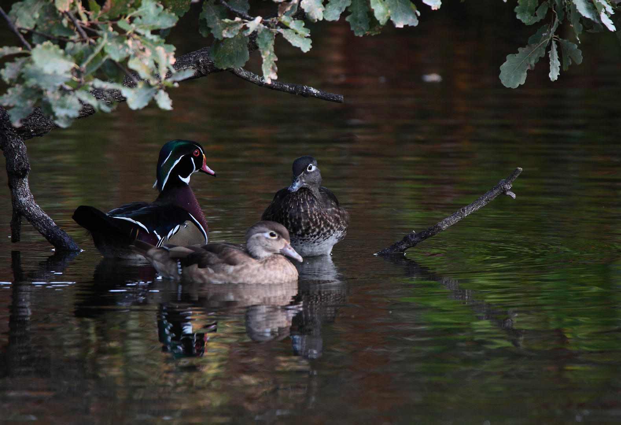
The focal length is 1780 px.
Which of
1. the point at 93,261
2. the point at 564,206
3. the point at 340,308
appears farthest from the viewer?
the point at 564,206

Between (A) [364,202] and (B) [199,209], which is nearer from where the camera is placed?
(B) [199,209]

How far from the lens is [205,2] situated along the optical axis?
12.5 metres

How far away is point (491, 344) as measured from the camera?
11.5 meters

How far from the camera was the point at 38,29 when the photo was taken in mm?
10453

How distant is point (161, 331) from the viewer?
476 inches

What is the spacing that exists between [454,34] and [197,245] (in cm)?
5061

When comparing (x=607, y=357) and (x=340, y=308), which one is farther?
(x=340, y=308)

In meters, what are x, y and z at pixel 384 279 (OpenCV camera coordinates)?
(0.62, 0.57, 15.13)

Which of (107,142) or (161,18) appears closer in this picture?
(161,18)

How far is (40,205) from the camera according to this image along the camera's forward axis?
21.5m

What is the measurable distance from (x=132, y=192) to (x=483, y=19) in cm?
5096

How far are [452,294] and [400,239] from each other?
4.29m

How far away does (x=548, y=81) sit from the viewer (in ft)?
152

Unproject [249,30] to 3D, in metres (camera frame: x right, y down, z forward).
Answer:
(-0.37, -1.10, 10.75)

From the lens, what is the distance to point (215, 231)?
750 inches

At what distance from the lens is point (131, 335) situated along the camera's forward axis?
1185 cm

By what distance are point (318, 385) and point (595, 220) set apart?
32.2 ft

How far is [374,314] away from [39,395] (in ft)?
12.3

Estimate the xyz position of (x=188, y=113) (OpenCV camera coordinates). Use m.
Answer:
(-2.51, -2.04, 36.84)

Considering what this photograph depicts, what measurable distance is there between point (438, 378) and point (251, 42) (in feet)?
21.3

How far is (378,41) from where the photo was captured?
211 feet

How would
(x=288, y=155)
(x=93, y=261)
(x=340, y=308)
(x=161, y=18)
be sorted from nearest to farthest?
(x=161, y=18), (x=340, y=308), (x=93, y=261), (x=288, y=155)
